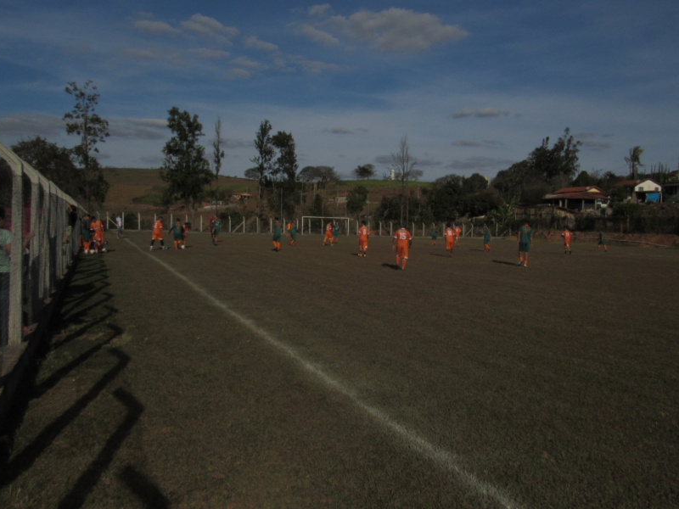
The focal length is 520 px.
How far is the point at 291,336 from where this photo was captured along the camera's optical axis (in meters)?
7.12

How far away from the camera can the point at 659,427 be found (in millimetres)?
4049

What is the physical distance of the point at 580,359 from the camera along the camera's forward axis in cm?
607

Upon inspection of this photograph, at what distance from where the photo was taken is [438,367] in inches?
223

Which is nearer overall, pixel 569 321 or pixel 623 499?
pixel 623 499

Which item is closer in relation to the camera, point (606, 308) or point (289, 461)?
point (289, 461)

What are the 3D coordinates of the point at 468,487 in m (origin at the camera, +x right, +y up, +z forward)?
(0.80, -1.44, 3.18)

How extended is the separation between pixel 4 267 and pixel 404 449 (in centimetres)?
479

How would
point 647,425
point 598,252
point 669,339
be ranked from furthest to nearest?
point 598,252, point 669,339, point 647,425

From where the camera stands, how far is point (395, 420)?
13.8 ft

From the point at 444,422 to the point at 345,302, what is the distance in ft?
19.3

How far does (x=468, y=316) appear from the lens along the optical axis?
872 cm

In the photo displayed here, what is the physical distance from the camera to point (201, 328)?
7.62 m

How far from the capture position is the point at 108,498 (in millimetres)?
3142

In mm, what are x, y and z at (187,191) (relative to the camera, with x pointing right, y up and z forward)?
(-17402, 7240, 59959)

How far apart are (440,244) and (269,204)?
32.6m

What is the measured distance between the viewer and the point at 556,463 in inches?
136

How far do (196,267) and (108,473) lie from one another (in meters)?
13.4

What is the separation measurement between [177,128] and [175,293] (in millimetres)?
53442

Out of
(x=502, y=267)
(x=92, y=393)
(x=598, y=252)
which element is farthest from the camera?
(x=598, y=252)

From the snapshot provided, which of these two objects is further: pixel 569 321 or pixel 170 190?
pixel 170 190

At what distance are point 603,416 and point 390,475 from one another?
2.10 metres

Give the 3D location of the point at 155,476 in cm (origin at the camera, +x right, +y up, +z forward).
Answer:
(-118, -143, 338)
